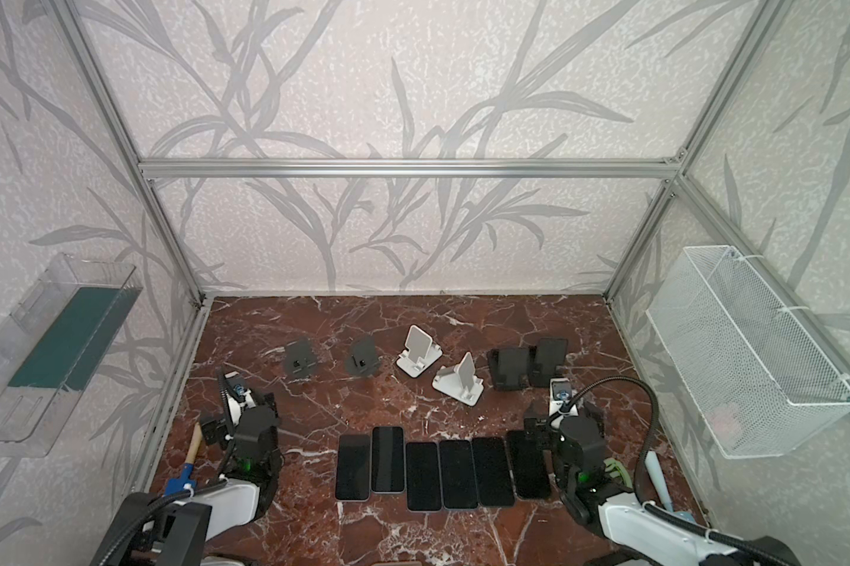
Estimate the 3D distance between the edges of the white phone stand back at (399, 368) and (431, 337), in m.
0.13
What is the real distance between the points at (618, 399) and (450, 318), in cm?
45.3
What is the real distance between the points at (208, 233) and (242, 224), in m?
0.10
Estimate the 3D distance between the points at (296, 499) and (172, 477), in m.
0.27
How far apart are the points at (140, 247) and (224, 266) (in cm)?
22.9
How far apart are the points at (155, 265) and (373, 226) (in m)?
0.56
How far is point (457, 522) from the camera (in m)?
0.85
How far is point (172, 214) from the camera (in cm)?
107.4
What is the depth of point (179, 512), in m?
0.49
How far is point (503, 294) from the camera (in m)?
1.26
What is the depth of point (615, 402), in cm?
102.5
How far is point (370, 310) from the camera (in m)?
1.22
